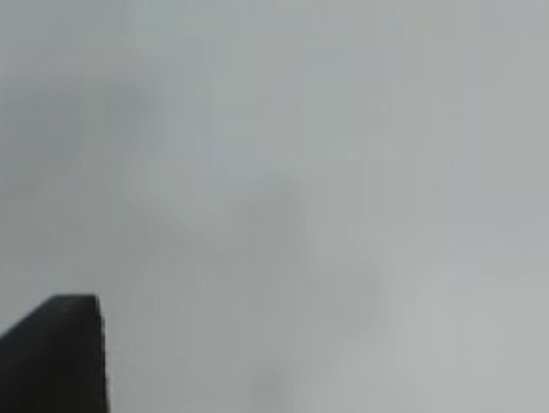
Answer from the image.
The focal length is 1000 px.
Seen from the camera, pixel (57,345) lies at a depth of 4.3 inches.
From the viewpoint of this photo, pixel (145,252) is 15.5 inches away.
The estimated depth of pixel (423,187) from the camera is 15.4 inches.
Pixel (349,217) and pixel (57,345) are 11.3 inches apart.
